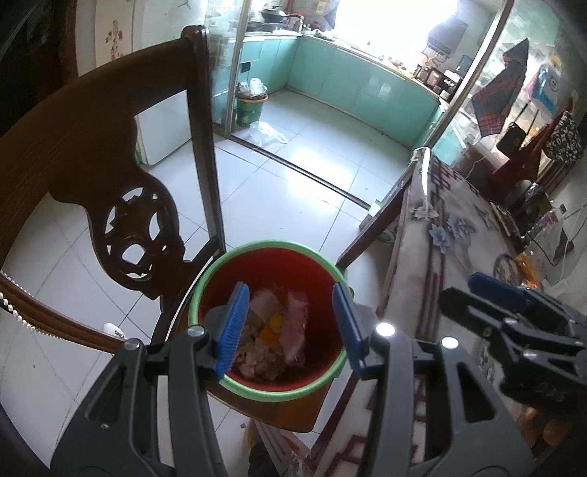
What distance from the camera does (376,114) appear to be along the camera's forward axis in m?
2.203

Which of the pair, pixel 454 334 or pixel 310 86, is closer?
pixel 454 334

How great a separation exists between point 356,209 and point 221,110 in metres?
1.199

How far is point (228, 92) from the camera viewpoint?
1293mm

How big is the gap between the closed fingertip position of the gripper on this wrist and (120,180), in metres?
0.250

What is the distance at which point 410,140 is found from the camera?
2.216m

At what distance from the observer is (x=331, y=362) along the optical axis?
11.50 inches

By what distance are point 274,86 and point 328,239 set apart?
194.9cm

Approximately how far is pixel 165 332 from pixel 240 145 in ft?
4.685

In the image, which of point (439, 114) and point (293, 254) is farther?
point (439, 114)

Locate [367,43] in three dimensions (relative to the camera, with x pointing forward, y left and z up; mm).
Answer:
(1894, -901, 2227)

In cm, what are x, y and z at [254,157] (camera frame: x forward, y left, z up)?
(150.3, 26.1, 50.3)

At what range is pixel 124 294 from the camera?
2.604ft

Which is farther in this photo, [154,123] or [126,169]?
[154,123]

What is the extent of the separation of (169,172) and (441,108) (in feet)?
7.736

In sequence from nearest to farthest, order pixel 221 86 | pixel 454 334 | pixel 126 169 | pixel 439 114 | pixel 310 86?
pixel 126 169
pixel 454 334
pixel 221 86
pixel 439 114
pixel 310 86

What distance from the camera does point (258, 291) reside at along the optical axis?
0.407 metres

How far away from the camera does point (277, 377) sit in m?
0.367

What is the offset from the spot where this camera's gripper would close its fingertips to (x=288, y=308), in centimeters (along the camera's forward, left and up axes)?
(28.1, 0.7, -11.3)

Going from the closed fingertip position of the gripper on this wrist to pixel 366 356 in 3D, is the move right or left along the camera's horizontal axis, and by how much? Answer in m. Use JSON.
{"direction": "right", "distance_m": 0.026}

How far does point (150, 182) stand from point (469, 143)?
1.339 m

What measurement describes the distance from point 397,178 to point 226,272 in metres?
1.887

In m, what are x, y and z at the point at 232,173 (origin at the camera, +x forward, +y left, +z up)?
(1.371, 0.378, 0.362)

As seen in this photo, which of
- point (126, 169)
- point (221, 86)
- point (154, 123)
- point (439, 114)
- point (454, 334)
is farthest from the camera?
point (439, 114)

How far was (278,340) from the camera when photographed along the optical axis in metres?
0.382

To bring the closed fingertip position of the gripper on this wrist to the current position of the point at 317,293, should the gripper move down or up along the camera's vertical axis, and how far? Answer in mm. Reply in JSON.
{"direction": "down", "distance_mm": 77}

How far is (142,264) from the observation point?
29.9 cm
